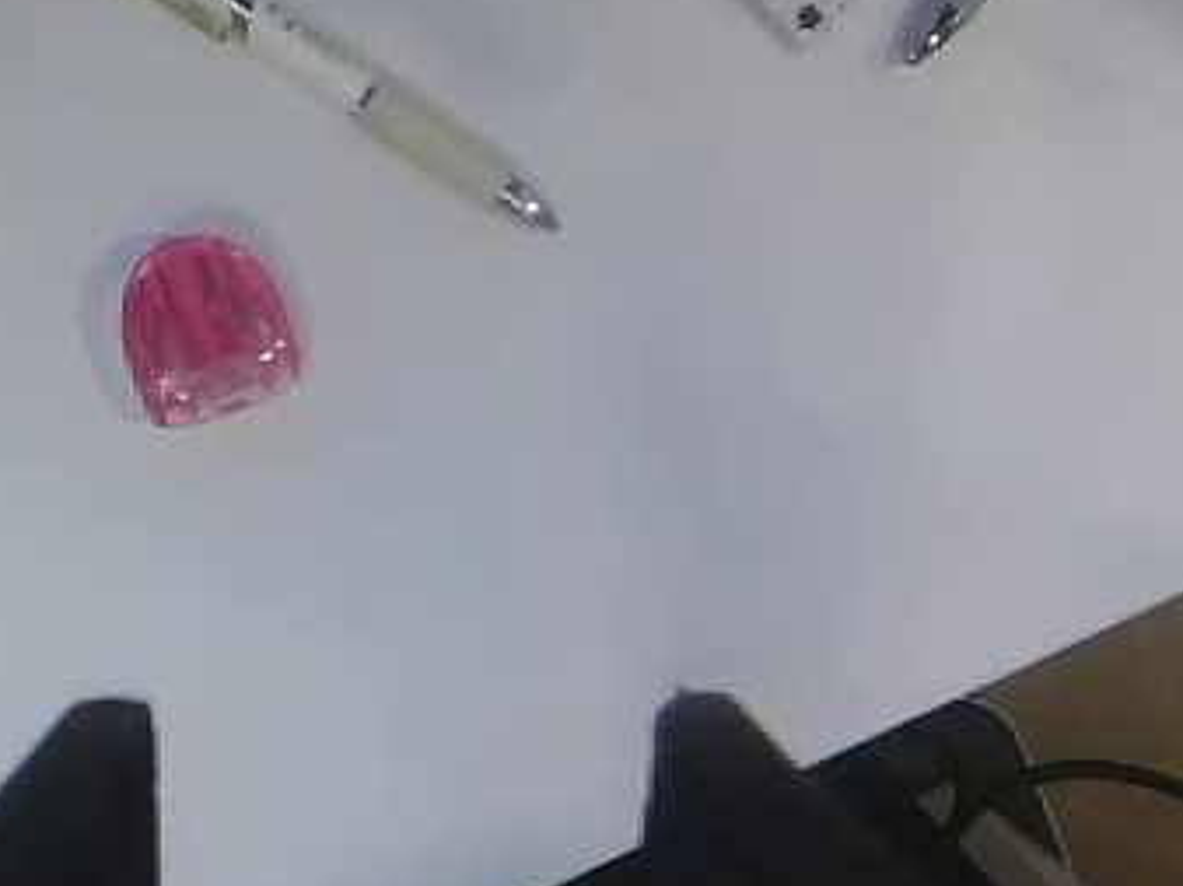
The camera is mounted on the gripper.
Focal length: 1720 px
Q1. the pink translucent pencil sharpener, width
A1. 3.6 cm

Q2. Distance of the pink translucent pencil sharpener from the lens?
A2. 38.4 cm

